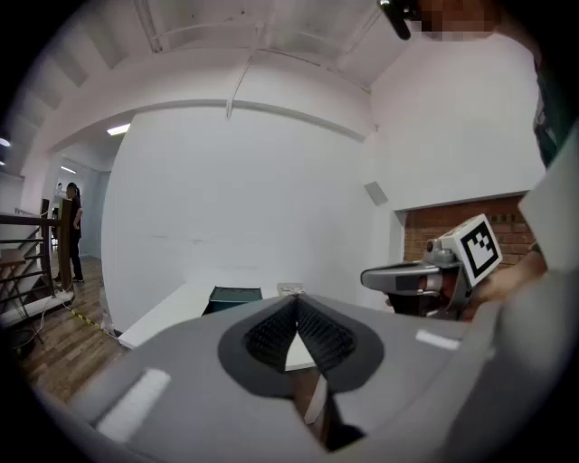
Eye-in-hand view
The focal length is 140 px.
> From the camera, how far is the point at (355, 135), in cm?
106.9 centimetres.
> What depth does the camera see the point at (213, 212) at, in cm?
The depth is 79.7 centimetres.
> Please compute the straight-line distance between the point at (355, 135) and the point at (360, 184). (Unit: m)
Just about 0.510 metres.
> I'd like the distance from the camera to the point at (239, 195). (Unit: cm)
Looks like 83.8 centimetres.
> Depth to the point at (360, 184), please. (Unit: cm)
The camera is 108.1 centimetres from the point at (360, 184).
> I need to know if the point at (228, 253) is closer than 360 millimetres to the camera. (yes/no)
No
